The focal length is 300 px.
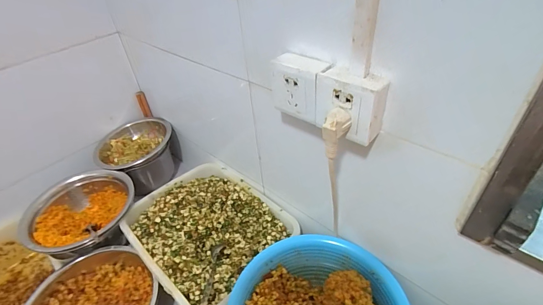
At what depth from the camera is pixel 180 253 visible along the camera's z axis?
63.5 centimetres

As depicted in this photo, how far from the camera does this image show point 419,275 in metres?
0.58

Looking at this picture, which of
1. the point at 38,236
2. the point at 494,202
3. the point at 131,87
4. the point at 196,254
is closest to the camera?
the point at 494,202

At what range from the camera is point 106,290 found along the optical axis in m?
0.69

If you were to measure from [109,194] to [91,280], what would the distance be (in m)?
0.26

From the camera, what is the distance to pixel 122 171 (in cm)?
86.9

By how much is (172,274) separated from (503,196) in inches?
23.04

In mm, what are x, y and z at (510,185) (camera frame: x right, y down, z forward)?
(271, 38, 336)

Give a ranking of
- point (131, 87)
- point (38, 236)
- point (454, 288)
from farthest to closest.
point (131, 87)
point (38, 236)
point (454, 288)

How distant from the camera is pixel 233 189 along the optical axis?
0.81 meters

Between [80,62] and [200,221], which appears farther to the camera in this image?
[80,62]

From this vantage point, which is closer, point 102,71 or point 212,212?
point 212,212

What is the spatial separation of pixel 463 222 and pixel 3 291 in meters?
1.16

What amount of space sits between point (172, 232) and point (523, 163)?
657mm

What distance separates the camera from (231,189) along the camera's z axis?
0.81 m

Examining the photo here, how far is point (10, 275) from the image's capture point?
90.2 centimetres

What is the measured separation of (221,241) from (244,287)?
16.7 cm

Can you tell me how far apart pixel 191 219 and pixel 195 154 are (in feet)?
1.29

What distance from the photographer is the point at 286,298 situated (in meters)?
0.60

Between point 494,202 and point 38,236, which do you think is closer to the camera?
point 494,202

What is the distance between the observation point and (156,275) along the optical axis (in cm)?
62.5

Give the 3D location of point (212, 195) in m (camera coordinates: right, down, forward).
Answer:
(-0.158, 0.115, 0.789)

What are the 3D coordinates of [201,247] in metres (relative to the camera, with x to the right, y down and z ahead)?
(-0.165, 0.224, 0.699)
